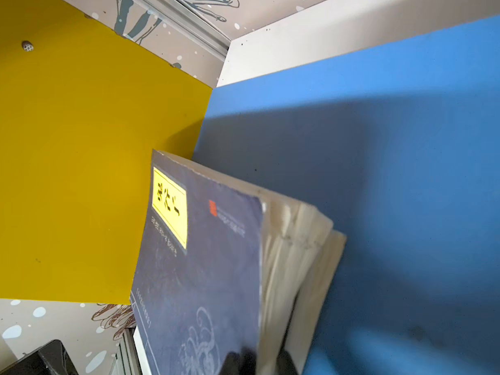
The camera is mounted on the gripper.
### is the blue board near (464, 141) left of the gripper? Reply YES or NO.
NO

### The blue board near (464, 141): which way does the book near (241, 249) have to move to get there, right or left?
right

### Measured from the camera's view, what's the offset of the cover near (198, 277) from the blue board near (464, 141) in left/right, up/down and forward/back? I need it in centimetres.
8.9 centimeters to the left / 4.8 centimeters down / 4.2 centimeters forward

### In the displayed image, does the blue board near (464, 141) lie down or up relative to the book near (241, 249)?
up

